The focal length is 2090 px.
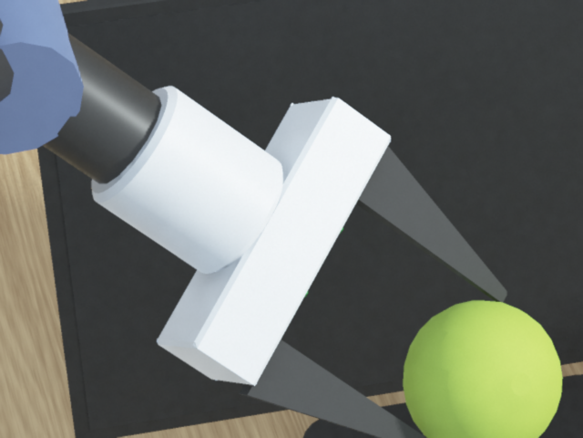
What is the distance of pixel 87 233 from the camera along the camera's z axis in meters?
1.108

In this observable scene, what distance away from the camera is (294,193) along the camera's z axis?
93.3 cm

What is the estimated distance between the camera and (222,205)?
2.988 feet

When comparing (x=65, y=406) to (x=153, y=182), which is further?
(x=65, y=406)

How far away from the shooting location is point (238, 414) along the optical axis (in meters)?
1.235

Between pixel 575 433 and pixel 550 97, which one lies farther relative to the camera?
pixel 575 433

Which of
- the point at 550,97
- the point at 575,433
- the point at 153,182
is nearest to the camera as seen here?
the point at 153,182

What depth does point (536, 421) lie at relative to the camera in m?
0.972

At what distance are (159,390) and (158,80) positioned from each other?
232 millimetres

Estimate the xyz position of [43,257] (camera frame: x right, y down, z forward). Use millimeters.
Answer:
(-180, 28, 1512)

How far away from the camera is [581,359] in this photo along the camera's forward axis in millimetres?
1264

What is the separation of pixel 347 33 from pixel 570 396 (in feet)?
1.438

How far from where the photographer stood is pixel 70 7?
1007 millimetres

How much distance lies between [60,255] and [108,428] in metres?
0.148

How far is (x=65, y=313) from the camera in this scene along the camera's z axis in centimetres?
114.7

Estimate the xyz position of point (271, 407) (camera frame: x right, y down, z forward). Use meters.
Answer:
(-0.012, 0.112, 1.237)

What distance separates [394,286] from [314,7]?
213 millimetres

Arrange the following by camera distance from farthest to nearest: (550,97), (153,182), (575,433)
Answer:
(575,433)
(550,97)
(153,182)

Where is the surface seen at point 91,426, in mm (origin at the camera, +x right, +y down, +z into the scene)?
(-116, 121, 1215)

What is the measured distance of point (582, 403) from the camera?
1.393 meters

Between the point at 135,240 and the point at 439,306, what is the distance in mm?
193

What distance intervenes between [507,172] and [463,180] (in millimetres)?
25

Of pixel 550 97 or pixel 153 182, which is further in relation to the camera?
pixel 550 97
